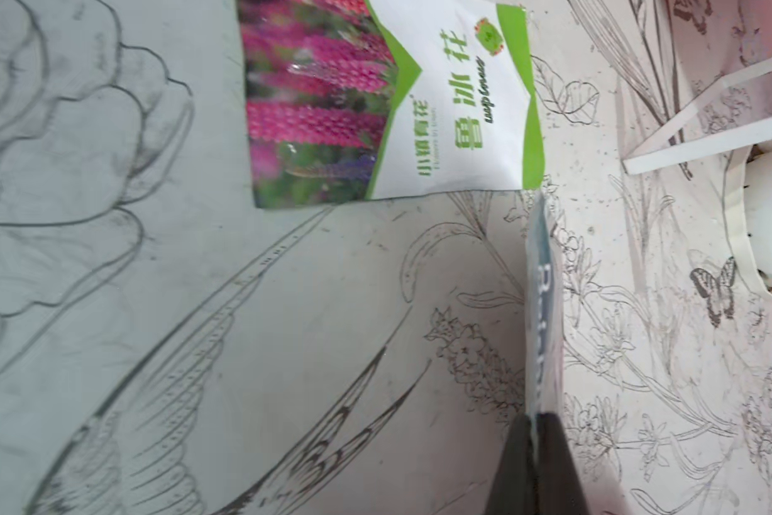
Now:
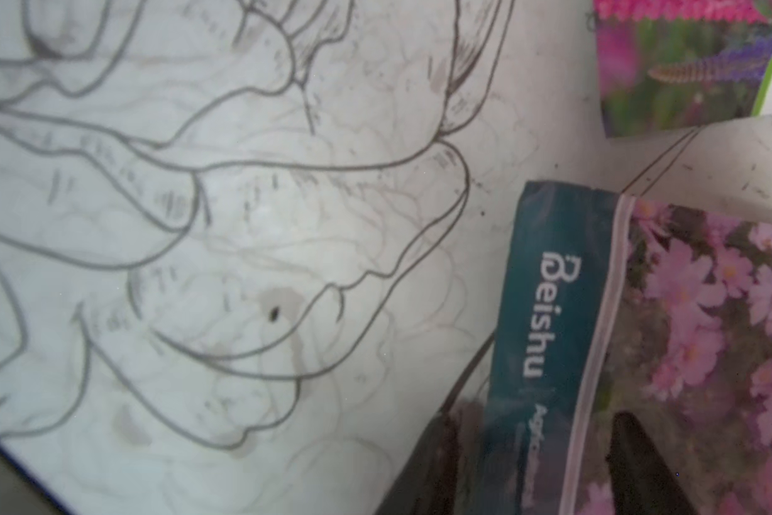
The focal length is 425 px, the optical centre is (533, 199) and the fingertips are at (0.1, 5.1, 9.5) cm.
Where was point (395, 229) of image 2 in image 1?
[67, 269]
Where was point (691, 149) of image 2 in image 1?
[327, 219]
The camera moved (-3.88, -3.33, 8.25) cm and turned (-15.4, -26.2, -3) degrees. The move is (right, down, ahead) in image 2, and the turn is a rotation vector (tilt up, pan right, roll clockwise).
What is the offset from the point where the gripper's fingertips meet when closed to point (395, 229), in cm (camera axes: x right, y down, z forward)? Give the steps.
Match in image 1: (67, 269)
Lens distortion: small
With the camera's turn undone = (67, 269) rotated by (15.4, 26.2, 3) degrees = (367, 135)
Parallax in y = 135 - 229 = -94 px
Pixels from centre = 135 - 199 = -64 px
Depth = (focal length · move down - pixels from centre · move ahead) / parallax = (425 · (-3.33) - (-64) · 8.25) / (-94) = (-1415.25 - (-528)) / (-94) = -887.25 / (-94) = 9.4 cm
Right of the camera = (x - centre x) · depth / focal length = (395 - 533) · 9.4 / 425 = -3.1 cm
Down from the camera = (y - centre y) · depth / focal length = (229 - 199) · 9.4 / 425 = 0.7 cm
Offset = (right, down, depth) - fingertips = (-3.1, 0.7, 9.4) - (0.1, 5.1, 9.5) = (-3.2, -4.4, -0.1) cm
If I closed now, would that point be between the fingertips? no
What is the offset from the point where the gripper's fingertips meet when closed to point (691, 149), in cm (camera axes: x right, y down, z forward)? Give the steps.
Match in image 1: (327, 219)
Lens distortion: small
With the camera's turn undone = (327, 219) rotated by (15.4, 26.2, 3) degrees = (536, 100)
Parallax in x = 536 - 691 = -155 px
Pixels from centre = 536 - 533 = 3 px
Depth = (focal length · move right - pixels from centre · move ahead) / parallax = (425 · (-3.88) - 3 · 8.25) / (-155) = (-1649 - 24.75) / (-155) = -1673.75 / (-155) = 10.8 cm
Right of the camera = (x - centre x) · depth / focal length = (691 - 533) · 10.8 / 425 = 4.0 cm
Down from the camera = (y - centre y) · depth / focal length = (149 - 199) · 10.8 / 425 = -1.3 cm
Offset = (right, down, depth) - fingertips = (4.0, -1.3, 10.8) - (0.1, 5.1, 9.5) = (3.9, -6.4, 1.3) cm
If I closed now, would that point be between the fingertips? no
